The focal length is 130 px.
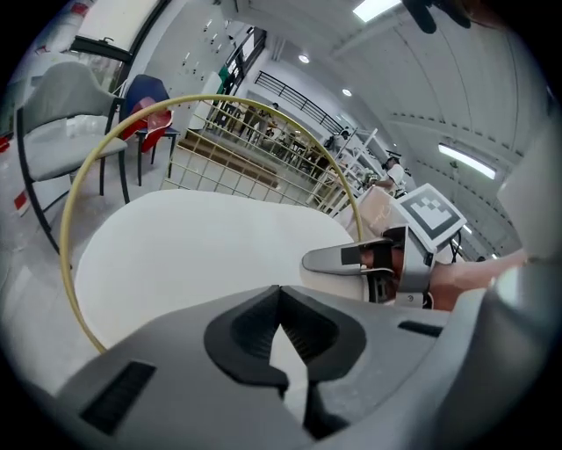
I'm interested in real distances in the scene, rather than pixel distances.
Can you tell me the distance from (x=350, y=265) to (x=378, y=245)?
1.52 inches

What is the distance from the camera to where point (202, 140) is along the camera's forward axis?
182.1 cm

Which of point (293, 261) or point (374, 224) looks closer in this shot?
point (293, 261)

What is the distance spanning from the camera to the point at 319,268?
0.159 meters

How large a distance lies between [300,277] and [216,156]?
216.7 cm

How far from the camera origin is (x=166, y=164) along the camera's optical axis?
109.4 centimetres

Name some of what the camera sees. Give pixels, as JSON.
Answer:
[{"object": "cushion", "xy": [202, 247]}]

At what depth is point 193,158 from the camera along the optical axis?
1.545 m

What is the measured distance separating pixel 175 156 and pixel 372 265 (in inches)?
81.92

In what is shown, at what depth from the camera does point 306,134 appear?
0.313 metres

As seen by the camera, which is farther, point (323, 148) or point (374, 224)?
point (374, 224)

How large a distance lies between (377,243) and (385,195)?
2.078ft

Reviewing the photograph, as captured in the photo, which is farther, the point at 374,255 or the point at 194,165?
the point at 194,165

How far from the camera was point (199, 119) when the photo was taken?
68.10 inches

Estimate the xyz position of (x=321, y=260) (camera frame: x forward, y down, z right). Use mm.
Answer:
(157, 48, 52)

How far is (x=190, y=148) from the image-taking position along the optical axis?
5.358 ft

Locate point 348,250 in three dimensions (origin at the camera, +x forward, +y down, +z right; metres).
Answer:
(0.139, 0.033, 0.078)

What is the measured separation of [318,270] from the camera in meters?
0.160
